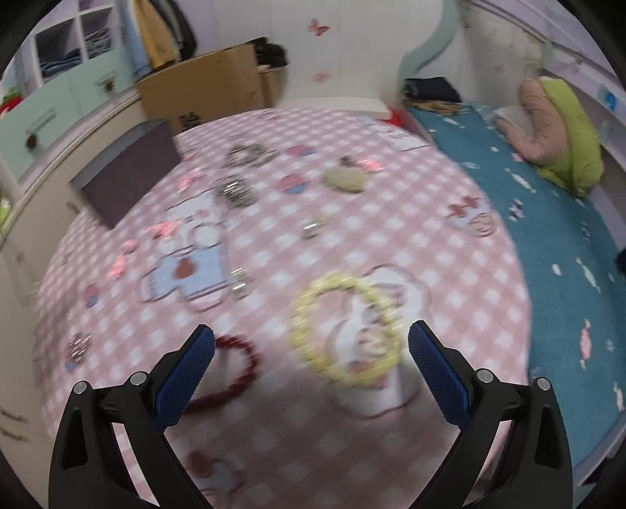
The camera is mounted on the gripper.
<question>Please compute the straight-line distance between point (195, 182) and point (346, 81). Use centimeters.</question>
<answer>Estimated: 145.9 centimeters.</answer>
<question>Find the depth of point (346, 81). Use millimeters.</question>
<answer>1199 millimeters.</answer>
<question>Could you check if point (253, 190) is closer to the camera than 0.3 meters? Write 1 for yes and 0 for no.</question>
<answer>1</answer>
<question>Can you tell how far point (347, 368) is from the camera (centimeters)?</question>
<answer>It's 12.3 centimeters away.</answer>
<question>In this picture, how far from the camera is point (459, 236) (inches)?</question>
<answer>About 6.8 inches.</answer>
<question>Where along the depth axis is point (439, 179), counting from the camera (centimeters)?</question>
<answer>It's about 21.6 centimeters away.</answer>
